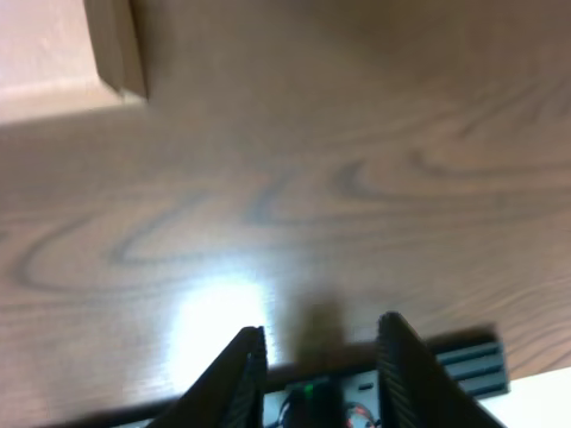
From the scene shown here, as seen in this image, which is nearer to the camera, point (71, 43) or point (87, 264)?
point (71, 43)

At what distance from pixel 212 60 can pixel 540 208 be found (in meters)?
0.361

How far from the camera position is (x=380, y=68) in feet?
1.212

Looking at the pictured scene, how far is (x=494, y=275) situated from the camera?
15.25 inches

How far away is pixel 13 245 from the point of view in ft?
1.274

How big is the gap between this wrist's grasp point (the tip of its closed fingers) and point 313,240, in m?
0.292

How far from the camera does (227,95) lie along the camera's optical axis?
1.225ft

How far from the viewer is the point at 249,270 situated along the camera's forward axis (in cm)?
38.9

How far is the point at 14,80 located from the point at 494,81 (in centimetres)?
40.5

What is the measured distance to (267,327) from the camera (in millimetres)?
394

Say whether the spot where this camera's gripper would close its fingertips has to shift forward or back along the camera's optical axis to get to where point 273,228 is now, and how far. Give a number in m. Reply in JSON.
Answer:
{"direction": "forward", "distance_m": 0.290}

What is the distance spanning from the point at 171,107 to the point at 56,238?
0.558ft

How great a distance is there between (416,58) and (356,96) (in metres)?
0.070

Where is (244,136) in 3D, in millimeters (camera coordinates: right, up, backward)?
(-39, 75, -377)

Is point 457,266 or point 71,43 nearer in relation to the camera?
point 71,43

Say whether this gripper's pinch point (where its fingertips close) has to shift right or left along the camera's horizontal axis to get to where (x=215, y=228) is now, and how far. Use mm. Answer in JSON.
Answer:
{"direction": "left", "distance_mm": 74}

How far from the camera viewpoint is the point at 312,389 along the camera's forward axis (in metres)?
0.371

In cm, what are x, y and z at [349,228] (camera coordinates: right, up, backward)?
(6.4, -1.5, -38.4)

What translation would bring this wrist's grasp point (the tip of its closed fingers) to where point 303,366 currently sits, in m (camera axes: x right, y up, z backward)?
(0.014, -0.123, -0.303)

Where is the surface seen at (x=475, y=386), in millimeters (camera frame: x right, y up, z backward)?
(194, -177, -382)

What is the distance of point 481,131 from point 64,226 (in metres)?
0.421

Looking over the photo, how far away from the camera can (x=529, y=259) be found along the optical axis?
1.265 ft

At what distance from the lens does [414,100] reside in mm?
372

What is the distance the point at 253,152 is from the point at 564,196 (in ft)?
1.054
